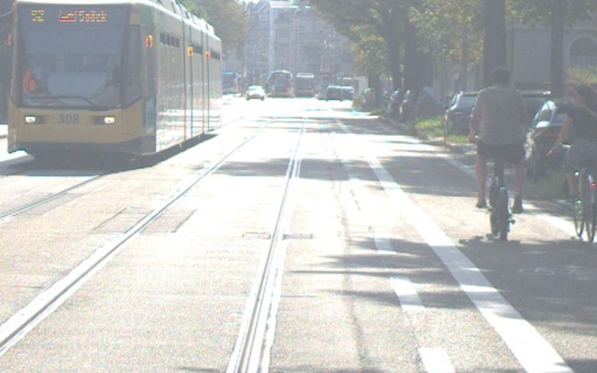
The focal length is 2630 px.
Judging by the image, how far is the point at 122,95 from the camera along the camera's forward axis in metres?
45.3

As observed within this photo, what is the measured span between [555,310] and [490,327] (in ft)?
6.00

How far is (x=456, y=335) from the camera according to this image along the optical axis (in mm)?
16442

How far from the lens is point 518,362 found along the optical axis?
14.9 m

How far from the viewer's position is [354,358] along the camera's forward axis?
1489 centimetres

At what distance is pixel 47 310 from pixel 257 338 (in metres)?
2.18

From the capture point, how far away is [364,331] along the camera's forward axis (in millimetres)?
16538

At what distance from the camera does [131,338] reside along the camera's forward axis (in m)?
15.9

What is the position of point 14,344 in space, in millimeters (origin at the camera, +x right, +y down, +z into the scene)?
(-1674, 932, 15504)

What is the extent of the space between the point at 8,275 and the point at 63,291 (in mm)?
1353

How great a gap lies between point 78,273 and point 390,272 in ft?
8.52

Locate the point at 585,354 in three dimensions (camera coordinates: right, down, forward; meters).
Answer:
(1.69, 0.98, 15.57)

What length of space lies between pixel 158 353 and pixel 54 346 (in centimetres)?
79

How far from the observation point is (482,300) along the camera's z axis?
63.4ft

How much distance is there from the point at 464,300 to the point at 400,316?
174 centimetres

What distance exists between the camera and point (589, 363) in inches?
592

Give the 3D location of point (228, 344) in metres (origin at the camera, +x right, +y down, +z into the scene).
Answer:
(-0.41, 0.93, 15.62)

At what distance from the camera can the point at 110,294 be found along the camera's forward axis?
62.8 feet
